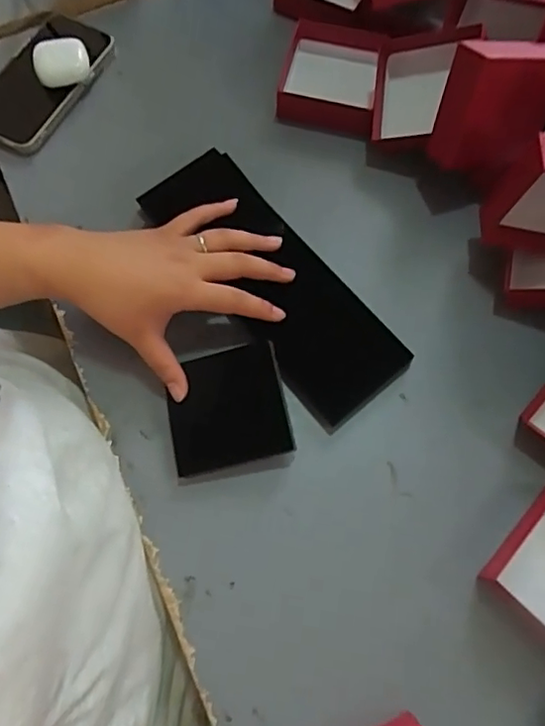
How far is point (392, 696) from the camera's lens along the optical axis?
0.374 m

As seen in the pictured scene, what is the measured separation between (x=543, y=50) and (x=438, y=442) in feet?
1.024

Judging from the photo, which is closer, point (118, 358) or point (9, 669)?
point (9, 669)

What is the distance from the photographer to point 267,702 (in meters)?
0.374

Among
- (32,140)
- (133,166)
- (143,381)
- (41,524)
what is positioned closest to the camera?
(41,524)

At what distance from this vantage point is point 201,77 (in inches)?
21.98

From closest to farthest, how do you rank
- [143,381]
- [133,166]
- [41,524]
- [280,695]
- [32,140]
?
[41,524] → [280,695] → [143,381] → [32,140] → [133,166]

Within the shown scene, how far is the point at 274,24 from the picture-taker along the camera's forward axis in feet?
1.835

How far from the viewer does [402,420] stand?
431 millimetres

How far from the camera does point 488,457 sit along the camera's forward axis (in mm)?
421

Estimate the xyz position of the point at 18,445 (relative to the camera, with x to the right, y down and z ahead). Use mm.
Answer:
(-143, 46, 324)

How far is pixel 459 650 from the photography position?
0.381 m

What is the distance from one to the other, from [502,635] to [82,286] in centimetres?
36.4

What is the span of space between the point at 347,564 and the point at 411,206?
0.986ft

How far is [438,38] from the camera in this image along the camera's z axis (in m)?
0.468

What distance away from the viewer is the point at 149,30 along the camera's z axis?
0.568 m

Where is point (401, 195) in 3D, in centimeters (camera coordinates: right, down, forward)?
(11.6, -15.0, 49.6)

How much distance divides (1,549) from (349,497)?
23.3cm

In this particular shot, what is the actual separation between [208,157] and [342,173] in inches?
4.84

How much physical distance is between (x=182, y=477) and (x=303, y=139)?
12.72 inches

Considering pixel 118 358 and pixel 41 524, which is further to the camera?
pixel 118 358

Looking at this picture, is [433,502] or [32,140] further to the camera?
[32,140]

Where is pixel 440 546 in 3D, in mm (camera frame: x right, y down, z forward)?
(119, 128, 404)
